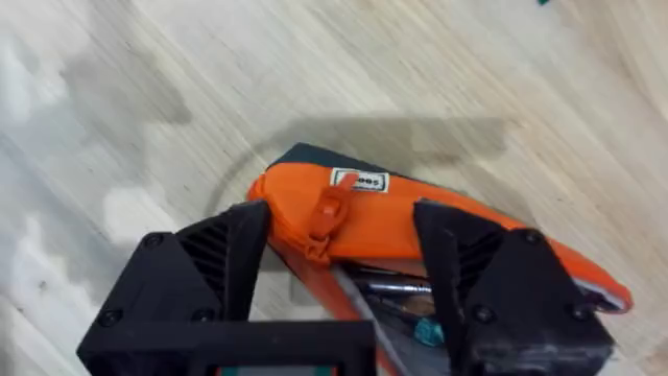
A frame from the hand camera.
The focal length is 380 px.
Input: the depth at the spot at pixel 169,104? Measure in mm. Return JSON.
Output: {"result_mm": 284}
Input: Tell me which of the spot at pixel 284,182 and the spot at pixel 225,202 is more distant from the lens. Return JSON.
Output: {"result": "spot at pixel 225,202"}
Input: Give me the direct distance from the spot at pixel 284,182 to the teal handle at 428,333. Measure in mm. Return JSON.
Output: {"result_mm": 136}
